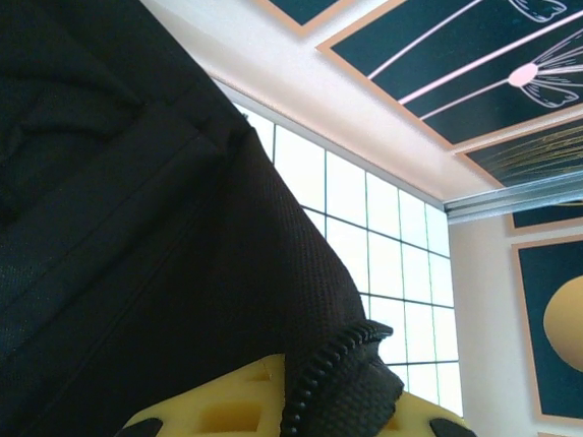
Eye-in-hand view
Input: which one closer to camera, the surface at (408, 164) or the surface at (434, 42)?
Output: surface at (434, 42)
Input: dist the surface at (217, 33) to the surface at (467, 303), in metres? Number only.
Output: 0.731
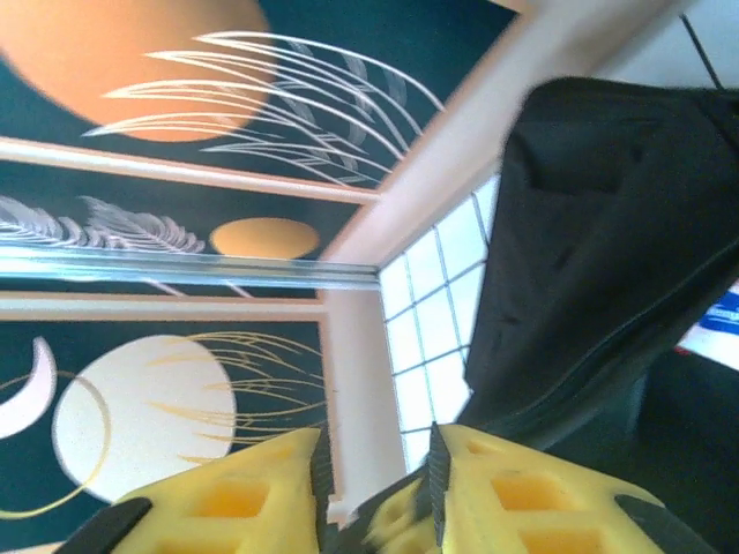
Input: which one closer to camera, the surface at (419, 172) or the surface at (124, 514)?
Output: surface at (124, 514)
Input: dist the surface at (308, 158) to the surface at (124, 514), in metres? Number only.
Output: 0.552
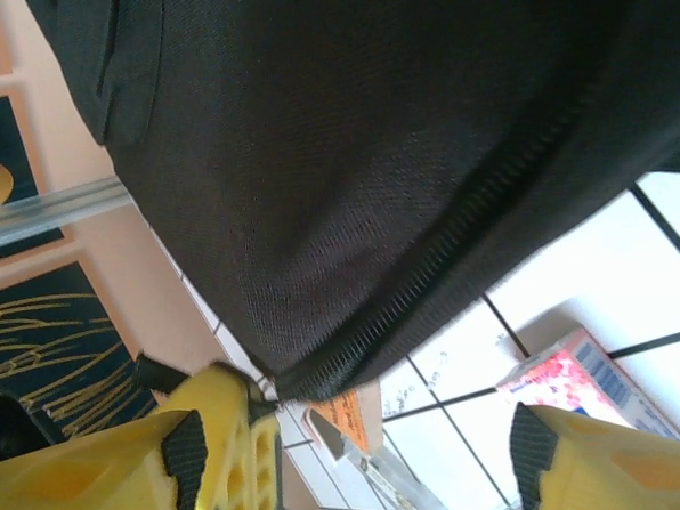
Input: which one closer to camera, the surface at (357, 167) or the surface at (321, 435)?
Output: surface at (357, 167)
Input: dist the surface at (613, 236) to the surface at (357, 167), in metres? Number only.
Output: 0.127
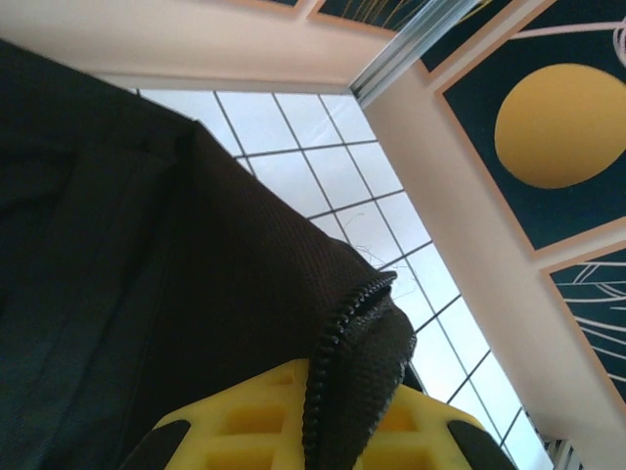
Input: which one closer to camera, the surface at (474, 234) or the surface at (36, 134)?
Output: surface at (36, 134)
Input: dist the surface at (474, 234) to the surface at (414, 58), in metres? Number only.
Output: 0.329
